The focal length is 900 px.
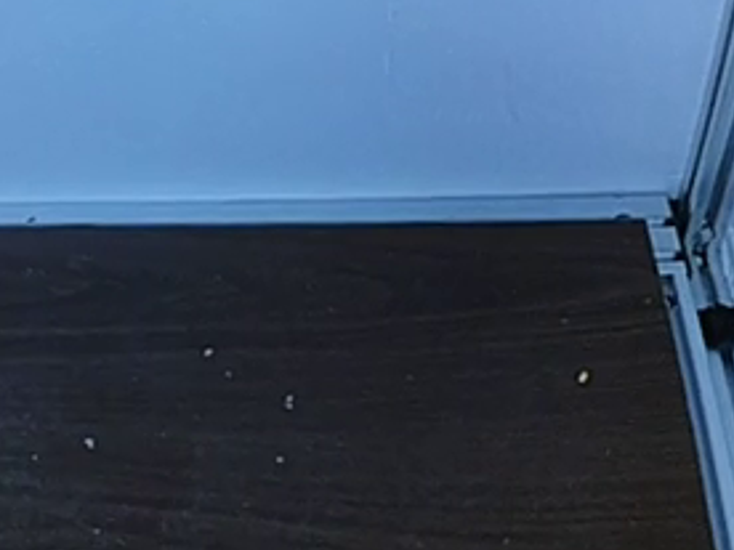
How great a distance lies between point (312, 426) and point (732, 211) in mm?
307

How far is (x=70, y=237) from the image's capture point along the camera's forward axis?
1.885 feet

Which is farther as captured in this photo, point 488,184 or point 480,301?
point 488,184

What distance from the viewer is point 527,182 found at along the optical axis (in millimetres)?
576

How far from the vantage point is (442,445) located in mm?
470

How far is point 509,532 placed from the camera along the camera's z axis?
435 mm

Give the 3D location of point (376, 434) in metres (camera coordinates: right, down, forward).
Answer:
(0.005, 0.085, 0.476)

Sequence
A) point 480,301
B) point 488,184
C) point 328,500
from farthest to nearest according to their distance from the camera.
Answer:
point 488,184, point 480,301, point 328,500

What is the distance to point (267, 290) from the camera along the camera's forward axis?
541mm

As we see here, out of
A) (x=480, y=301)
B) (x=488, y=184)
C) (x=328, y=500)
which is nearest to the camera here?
(x=328, y=500)

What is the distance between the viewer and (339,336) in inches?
20.39

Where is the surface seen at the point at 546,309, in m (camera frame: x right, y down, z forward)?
(0.105, 0.021, 0.523)

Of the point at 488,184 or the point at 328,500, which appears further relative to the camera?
the point at 488,184

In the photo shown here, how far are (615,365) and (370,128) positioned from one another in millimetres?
204

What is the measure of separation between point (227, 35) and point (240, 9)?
20 mm

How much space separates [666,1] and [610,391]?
0.724 feet

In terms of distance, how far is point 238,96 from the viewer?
530 mm

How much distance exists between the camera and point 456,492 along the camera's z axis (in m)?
0.45

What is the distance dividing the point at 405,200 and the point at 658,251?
0.544ft

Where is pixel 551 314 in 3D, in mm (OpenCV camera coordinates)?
(107, 24, 520)

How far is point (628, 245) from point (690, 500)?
176 millimetres

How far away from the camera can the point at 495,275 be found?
54.1cm
